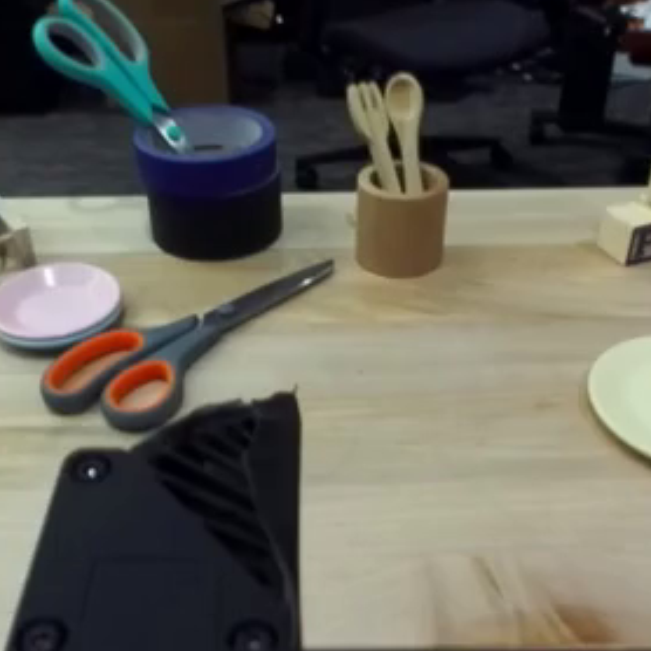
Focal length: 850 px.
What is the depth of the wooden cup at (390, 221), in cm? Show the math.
Actual size ≈ 5.5 cm
Edges: (357, 221), (443, 221)
Apparent size = 443 - 357 = 86 px
Depth = focal length * actual size / apparent size = 850 * 5.5 / 86 = 54.4 cm
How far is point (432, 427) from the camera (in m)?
0.44
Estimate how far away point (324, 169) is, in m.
2.75
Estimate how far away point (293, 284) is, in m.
0.55
